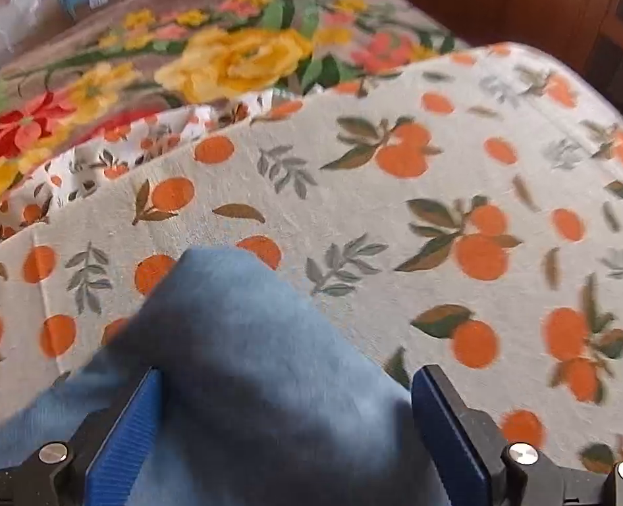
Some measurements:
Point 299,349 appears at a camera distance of 112 mm.
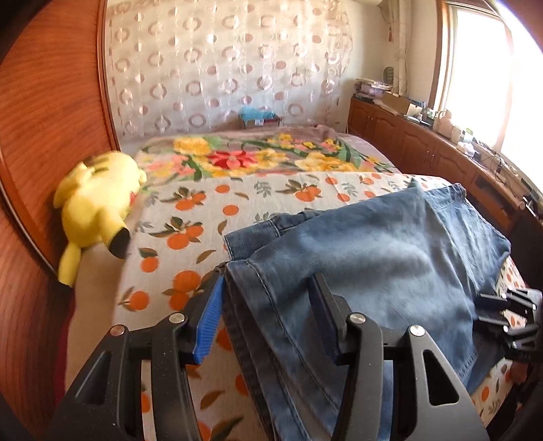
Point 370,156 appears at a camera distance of 1061 mm.
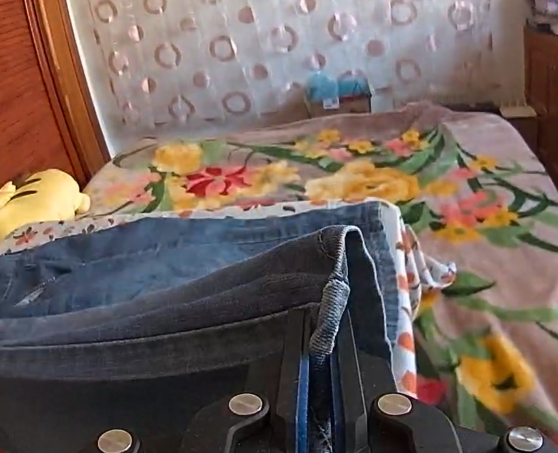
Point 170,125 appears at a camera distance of 2342 mm.
